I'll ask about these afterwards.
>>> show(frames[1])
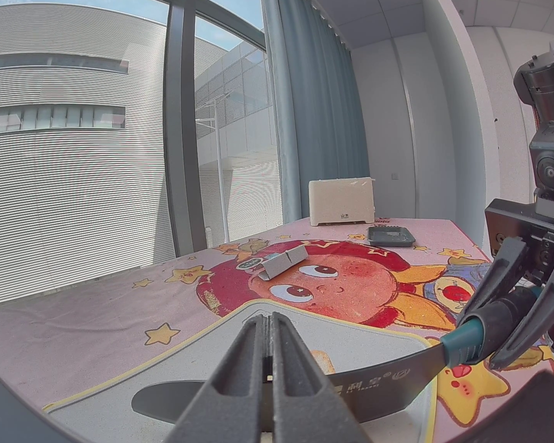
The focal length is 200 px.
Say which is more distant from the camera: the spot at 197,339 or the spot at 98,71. The spot at 98,71
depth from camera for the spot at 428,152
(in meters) ~2.325 m
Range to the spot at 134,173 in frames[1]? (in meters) ~0.676 m
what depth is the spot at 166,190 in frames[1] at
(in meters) ~0.793 m
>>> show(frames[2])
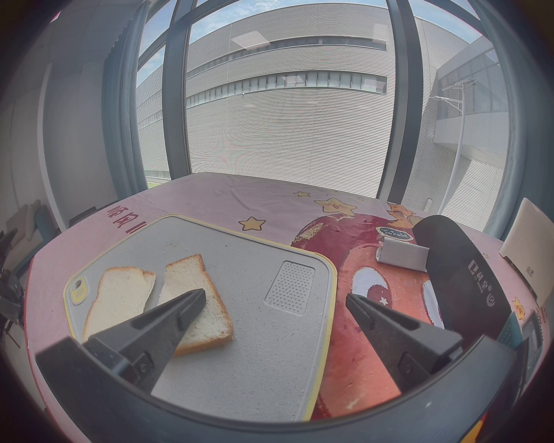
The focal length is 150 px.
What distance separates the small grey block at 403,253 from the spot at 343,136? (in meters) ~0.594 m
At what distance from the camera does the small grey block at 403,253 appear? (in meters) ~0.135 m
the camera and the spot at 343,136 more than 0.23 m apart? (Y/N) Y
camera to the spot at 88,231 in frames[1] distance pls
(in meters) ~0.549 m
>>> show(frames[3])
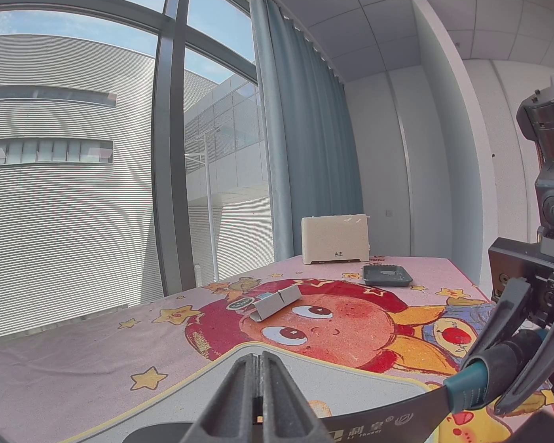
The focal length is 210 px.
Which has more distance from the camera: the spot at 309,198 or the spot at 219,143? The spot at 309,198
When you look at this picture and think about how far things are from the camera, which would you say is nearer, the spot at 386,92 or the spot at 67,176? The spot at 67,176
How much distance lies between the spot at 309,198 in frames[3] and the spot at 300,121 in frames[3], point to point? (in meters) ~0.498 m
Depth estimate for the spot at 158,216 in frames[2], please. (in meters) ~0.221 m
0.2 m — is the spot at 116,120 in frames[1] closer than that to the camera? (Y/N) N
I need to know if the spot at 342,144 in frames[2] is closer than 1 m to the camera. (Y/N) Y
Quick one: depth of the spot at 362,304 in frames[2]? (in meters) ~0.078 m
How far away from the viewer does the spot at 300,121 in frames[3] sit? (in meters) ~1.278 m
